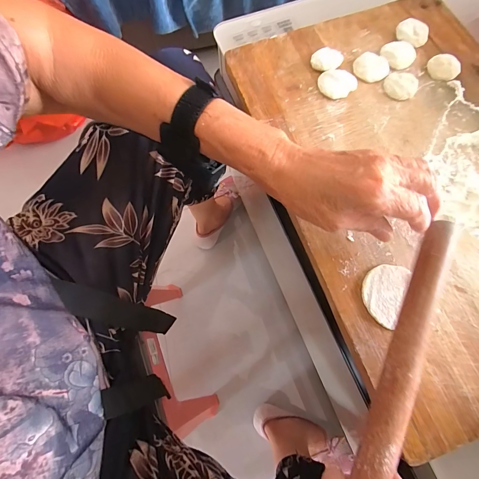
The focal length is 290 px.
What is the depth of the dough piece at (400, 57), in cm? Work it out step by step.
Edges: (379, 54), (416, 54)
Physical size ≈ 4.5 cm
Size in the image = 416 - 379 = 37 px
Distance = focal length · physical size / size in the image = 290 · 4.5 / 37 = 35.3 cm
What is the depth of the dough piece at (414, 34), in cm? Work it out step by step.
Edges: (396, 26), (427, 40)
Physical size ≈ 4.3 cm
Size in the image = √((427 - 396)² + (40 - 26)²) = 34 px
Distance = focal length · physical size / size in the image = 290 · 4.3 / 34 = 36.7 cm
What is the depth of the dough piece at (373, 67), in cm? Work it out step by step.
Edges: (352, 67), (389, 67)
Physical size ≈ 4.5 cm
Size in the image = 389 - 352 = 37 px
Distance = focal length · physical size / size in the image = 290 · 4.5 / 37 = 35.3 cm
